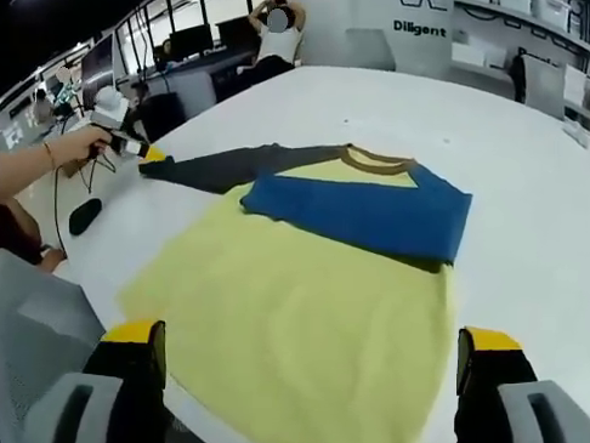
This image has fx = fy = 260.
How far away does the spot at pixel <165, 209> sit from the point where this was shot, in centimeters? 39.5 centimeters or so.
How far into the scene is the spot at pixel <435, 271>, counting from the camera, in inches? Maybe 9.7 inches.
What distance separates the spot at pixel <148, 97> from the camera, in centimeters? 209.6 centimeters or so.
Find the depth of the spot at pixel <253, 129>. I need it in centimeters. Depth: 56.8 centimeters.
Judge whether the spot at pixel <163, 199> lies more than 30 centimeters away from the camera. Yes.
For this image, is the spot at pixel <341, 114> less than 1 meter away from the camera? Yes.
